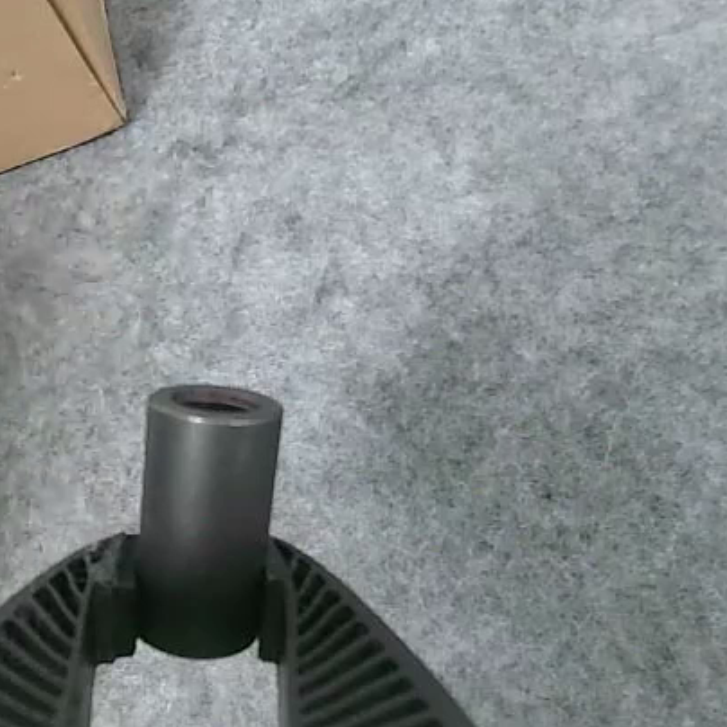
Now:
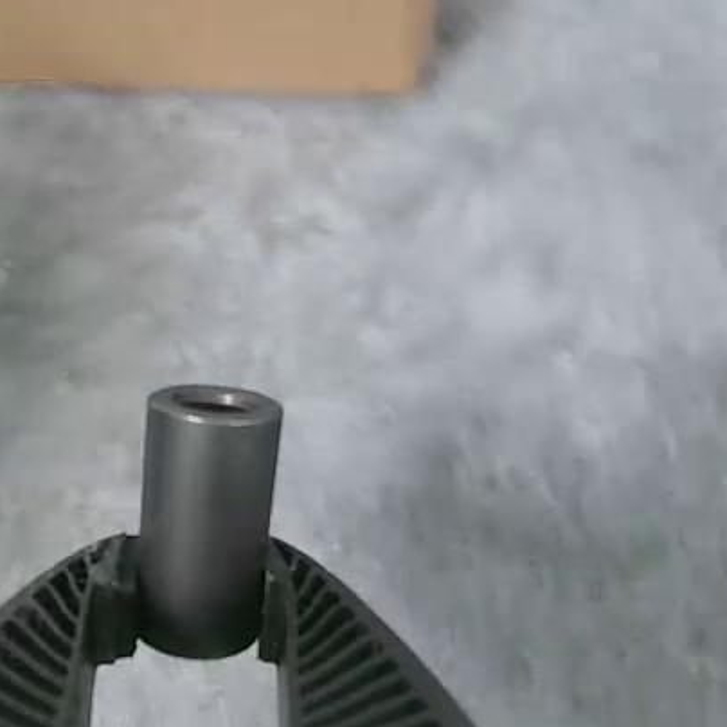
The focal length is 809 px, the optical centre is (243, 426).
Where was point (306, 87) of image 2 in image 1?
[29, 154]
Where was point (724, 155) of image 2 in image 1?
[412, 73]
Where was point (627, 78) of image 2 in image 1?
[307, 38]
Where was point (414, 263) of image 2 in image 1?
[179, 274]
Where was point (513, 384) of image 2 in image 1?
[301, 348]
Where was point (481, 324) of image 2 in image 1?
[255, 306]
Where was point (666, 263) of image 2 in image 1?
[395, 189]
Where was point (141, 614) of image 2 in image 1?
on the gripper
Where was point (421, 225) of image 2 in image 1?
[174, 238]
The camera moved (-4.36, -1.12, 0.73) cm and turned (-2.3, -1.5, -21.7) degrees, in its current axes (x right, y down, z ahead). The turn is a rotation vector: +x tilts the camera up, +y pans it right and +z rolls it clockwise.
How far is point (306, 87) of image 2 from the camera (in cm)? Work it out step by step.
In image 1: (29, 154)
Lens distortion: small
With the camera's turn undone = (29, 154) rotated by (2.3, 1.5, 21.7) degrees = (171, 62)
Disparity in x = 171 − 306 = -135 px
Pixels from centre = 171 − 243 = -72 px
Depth = (focal length × move right − pixels from centre × move ahead) ÷ disparity = (809 × (-4.36) − (-72) × 0.73) ÷ (-135) = (-3527.24 − (-52.56)) ÷ (-135) = -3474.68 ÷ (-135) = 25.7 cm
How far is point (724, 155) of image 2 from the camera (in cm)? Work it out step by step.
In image 1: (412, 73)
Lens distortion: small
With the camera's turn undone = (412, 73) rotated by (2.3, 1.5, 21.7) degrees = (565, 126)
Disparity in x = 565 − 724 = -159 px
Pixels from centre = 565 − 243 = 322 px
Depth = (focal length × move right − pixels from centre × move ahead) ÷ disparity = (809 × (-4.36) − 322 × 0.73) ÷ (-159) = (-3527.24 − 235.06) ÷ (-159) = -3762.3 ÷ (-159) = 23.7 cm
